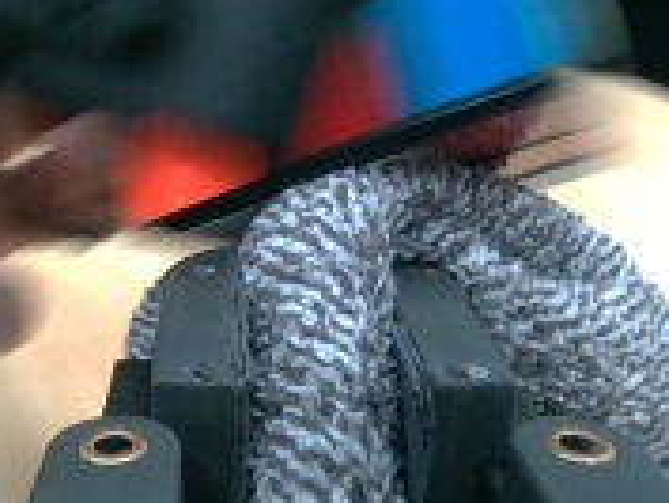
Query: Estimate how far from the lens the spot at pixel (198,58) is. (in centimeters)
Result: Maybe 9.1 centimetres.
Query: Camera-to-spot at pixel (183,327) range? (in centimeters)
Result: Looks like 8.2 centimetres.
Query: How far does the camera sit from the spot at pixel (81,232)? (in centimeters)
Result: It's roughly 17.1 centimetres from the lens.
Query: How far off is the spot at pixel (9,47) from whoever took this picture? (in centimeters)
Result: The camera is 9.6 centimetres from the spot at pixel (9,47).
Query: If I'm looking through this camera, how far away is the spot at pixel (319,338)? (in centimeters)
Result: 8.4 centimetres from the camera.
